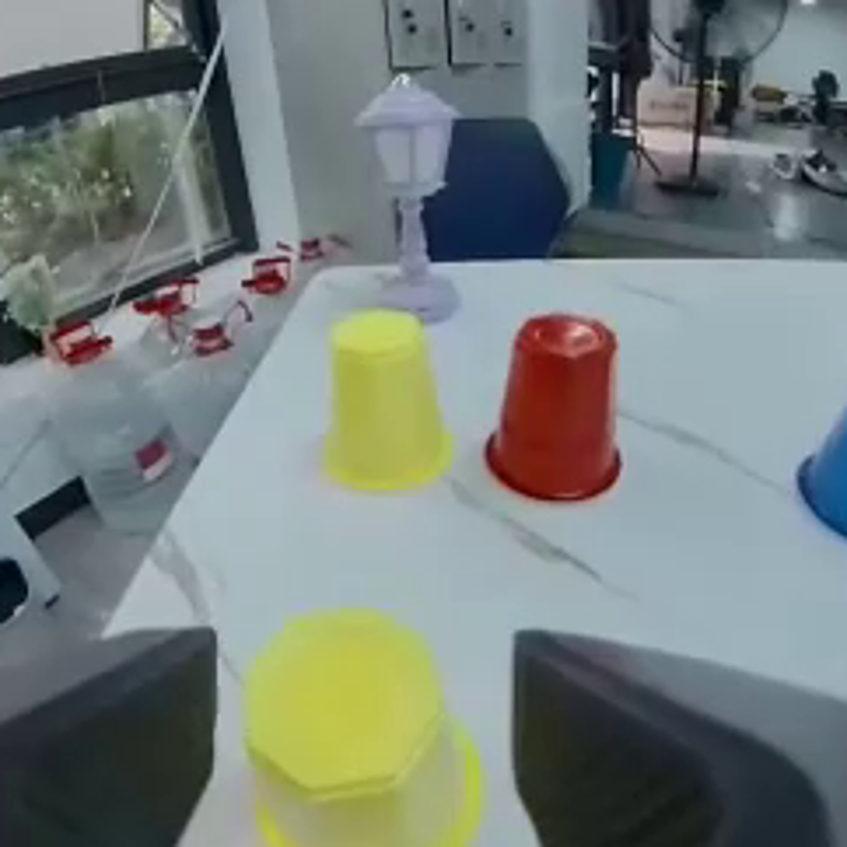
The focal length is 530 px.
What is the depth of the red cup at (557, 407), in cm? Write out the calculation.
Actual size ≈ 5.4 cm
Edge pixels: (502, 407), (614, 407)
Apparent size = 614 − 502 = 112 px
Distance from the camera = focal length × actual size ÷ apparent size = 530 × 5.4 ÷ 112 = 25.6 cm
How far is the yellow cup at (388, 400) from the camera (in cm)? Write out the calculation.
Actual size ≈ 5.4 cm
Edge pixels: (330, 400), (435, 400)
Apparent size = 435 − 330 = 105 px
Distance from the camera = focal length × actual size ÷ apparent size = 530 × 5.4 ÷ 105 = 27.3 cm
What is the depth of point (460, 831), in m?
0.134
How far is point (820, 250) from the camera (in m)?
1.821
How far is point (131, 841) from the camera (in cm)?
7.1
